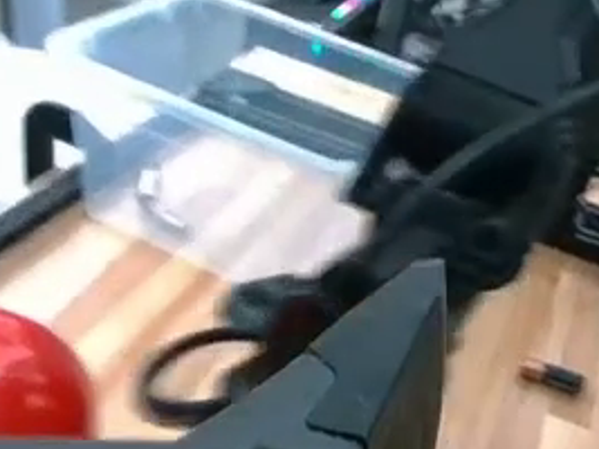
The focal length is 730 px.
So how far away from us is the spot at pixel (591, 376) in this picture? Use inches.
~21.7 inches
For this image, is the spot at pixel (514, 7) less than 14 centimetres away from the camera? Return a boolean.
false
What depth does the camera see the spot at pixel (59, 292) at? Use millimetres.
~569 millimetres
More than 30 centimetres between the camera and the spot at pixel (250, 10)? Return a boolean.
true
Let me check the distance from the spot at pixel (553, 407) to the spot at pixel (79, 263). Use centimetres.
~36.9 centimetres
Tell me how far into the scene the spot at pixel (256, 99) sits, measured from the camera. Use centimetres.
~73.9 centimetres
